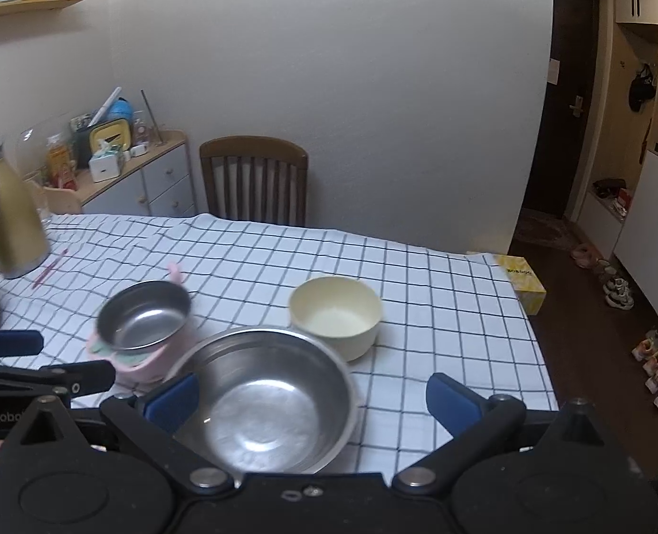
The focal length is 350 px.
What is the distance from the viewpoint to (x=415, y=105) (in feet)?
3.495

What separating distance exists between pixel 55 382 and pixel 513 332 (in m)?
0.525

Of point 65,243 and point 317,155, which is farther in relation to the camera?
point 317,155

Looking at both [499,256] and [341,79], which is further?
[499,256]

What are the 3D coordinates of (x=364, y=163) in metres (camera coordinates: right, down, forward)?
(0.125, -0.366, 1.214)

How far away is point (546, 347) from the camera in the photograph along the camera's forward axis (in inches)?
56.28

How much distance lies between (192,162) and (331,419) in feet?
4.150

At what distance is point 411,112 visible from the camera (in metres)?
1.081

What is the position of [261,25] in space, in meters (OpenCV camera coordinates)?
(-0.218, -0.826, 0.980)

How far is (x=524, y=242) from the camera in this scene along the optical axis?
2.258 meters

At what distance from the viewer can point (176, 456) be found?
0.057m

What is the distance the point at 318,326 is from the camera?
0.461 metres

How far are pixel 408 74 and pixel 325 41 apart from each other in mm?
289

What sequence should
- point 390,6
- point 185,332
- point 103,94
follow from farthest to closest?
1. point 103,94
2. point 390,6
3. point 185,332

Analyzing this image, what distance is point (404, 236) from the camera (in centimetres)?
134.3

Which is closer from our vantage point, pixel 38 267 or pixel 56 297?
pixel 56 297

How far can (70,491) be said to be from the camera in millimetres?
38

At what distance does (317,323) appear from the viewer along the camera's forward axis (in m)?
0.463

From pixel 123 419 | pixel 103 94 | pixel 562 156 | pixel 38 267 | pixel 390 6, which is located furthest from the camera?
pixel 562 156

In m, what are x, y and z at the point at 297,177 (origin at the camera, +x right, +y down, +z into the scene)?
(-0.104, -0.298, 1.151)

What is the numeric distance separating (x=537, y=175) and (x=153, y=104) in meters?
2.794

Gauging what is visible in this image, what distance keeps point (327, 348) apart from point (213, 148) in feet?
3.575

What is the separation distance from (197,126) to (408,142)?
2.570ft
